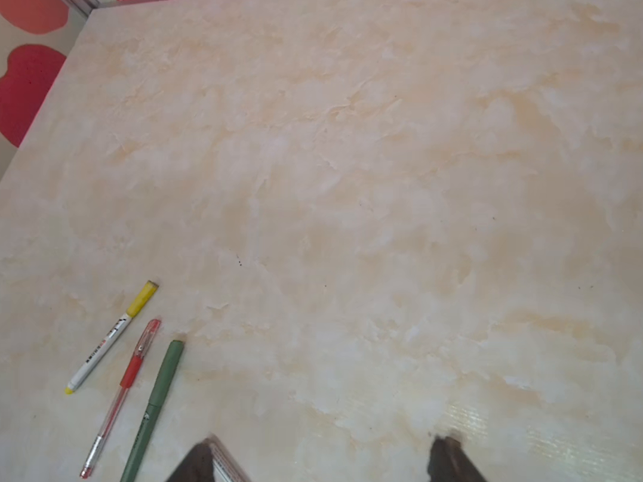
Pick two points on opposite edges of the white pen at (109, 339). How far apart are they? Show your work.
Physical span ≈ 14.5 cm
Endpoints: (67, 393), (154, 283)
Span in the image = √((154 - 67)² + (393 - 283)²) = 140 px
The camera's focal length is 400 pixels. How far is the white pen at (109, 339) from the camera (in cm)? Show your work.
Depth = focal length × physical span / span in the image = 400 × 14.5 / 140 = 41.4 cm
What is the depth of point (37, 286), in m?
0.52
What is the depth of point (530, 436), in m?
0.27
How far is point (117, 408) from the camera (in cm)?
40.3
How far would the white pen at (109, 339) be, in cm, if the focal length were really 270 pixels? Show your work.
Depth = focal length × physical span / span in the image = 270 × 14.5 / 140 = 28.0 cm
